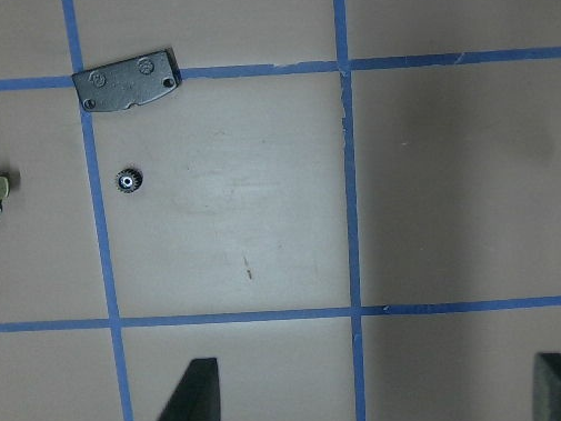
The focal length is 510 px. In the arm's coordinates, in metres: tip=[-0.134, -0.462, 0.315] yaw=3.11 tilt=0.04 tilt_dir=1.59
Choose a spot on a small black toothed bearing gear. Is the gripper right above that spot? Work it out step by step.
Small black toothed bearing gear: at (128, 179)
Going straight down, the gripper lands at: (347, 189)
Offset right in the picture ~ -0.204 m
Offset up in the picture ~ 0.016 m
Picture right, in the arm's axes = (cos(yaw), sin(yaw)) = (cos(3.11), sin(3.11)) = (-1.000, 0.032)
Picture up, in the arm's axes = (-sin(yaw), cos(yaw)) = (-0.032, -1.000)
Move = offset right * picture right + offset up * picture up = -0.204 * (-1.000, 0.032) + 0.016 * (-0.032, -1.000) = (0.203, -0.023) m
Target = tip + move = (-0.134, -0.462) + (0.203, -0.023) = (0.069, -0.485) m
Length of the move = sqrt(0.203**2 + (-0.023)**2) = 0.204 m
Lined up (within 0.02 m)? 0.204 >= 0.02, so no
